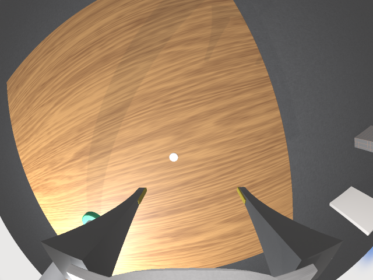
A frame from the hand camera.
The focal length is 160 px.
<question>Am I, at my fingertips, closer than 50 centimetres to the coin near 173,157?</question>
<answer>yep</answer>
